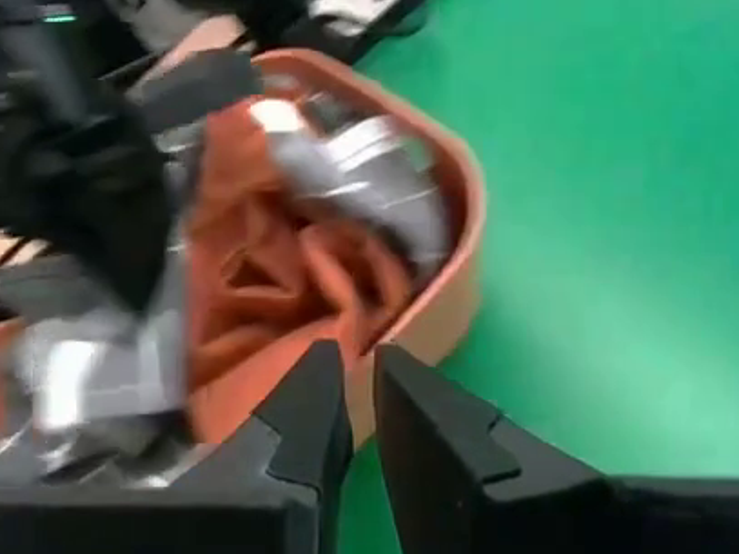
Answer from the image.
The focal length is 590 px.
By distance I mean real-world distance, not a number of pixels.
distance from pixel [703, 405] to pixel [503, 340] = 9.9 cm
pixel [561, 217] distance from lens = 36.7 cm
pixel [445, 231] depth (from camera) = 26.6 cm
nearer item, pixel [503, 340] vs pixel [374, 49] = Pixel [503, 340]
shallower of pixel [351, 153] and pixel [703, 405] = Pixel [351, 153]
